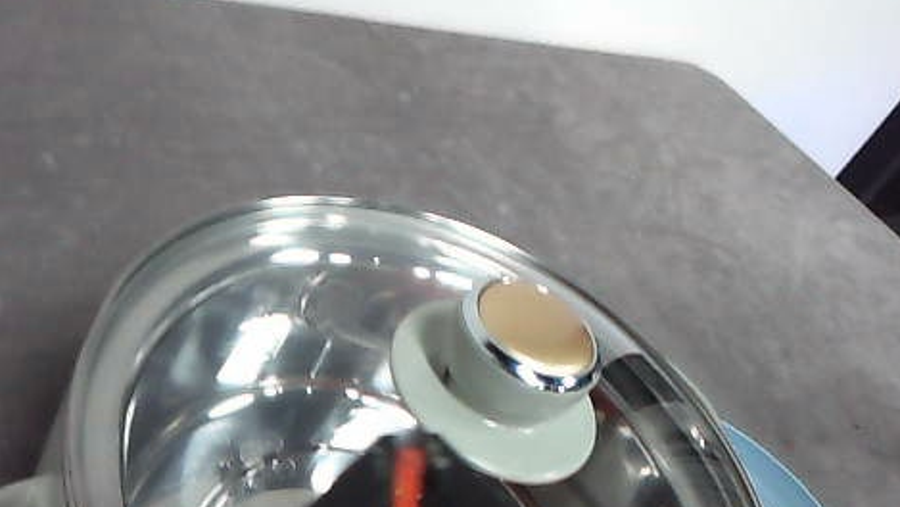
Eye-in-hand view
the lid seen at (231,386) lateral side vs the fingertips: left
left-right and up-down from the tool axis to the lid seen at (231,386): left: 7 centimetres; down: 8 centimetres
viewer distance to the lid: 33 centimetres
